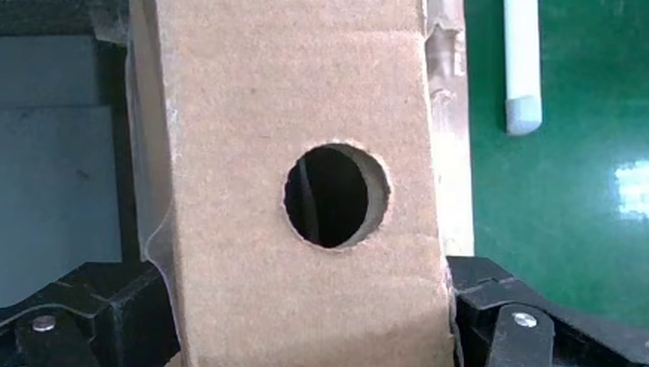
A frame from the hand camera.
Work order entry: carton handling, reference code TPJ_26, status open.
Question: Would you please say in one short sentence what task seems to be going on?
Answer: The gripper seems to be holding or about to grasp a cardboard box.

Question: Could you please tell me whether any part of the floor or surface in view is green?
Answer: Yes, on the right.

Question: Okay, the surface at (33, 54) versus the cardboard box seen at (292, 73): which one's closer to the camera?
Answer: cardboard box seen at (292, 73)

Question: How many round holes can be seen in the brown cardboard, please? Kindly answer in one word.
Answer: One

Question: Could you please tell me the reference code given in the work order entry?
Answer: The reference code is TPJ_26.

